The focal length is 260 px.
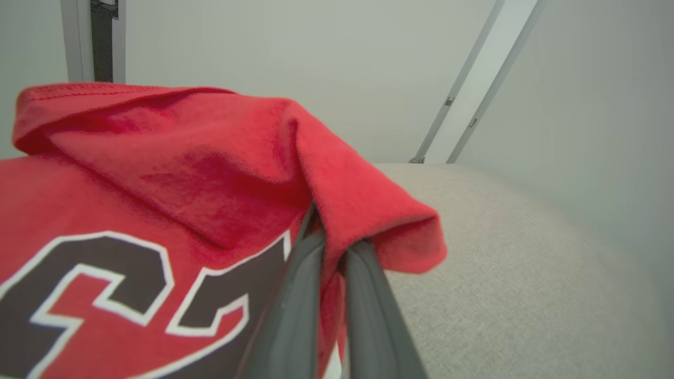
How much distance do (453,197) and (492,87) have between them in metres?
0.86

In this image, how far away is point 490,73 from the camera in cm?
102.9

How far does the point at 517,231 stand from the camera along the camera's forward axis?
385 millimetres

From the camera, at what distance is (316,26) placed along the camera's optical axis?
577 mm

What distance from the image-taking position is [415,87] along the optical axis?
92.0cm

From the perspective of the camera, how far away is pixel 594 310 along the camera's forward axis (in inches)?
10.77

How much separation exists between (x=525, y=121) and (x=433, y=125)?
34.3 cm

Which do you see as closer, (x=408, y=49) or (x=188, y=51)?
(x=188, y=51)

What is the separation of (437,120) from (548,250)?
89.1 centimetres

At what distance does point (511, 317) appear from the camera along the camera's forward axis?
22.6cm

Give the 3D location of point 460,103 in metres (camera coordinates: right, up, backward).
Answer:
(0.554, 0.371, -1.133)

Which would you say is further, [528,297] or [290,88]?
[290,88]

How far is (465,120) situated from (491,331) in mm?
1105

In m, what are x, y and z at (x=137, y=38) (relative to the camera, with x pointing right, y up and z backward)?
(-0.321, 0.242, -0.403)

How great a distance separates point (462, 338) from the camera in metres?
0.19

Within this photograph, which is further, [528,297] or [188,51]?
[188,51]

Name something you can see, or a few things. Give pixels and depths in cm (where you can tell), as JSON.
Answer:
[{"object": "jersey", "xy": [157, 210]}, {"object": "seat", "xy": [500, 263], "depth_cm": 29.5}]

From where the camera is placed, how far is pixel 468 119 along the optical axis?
3.668 ft
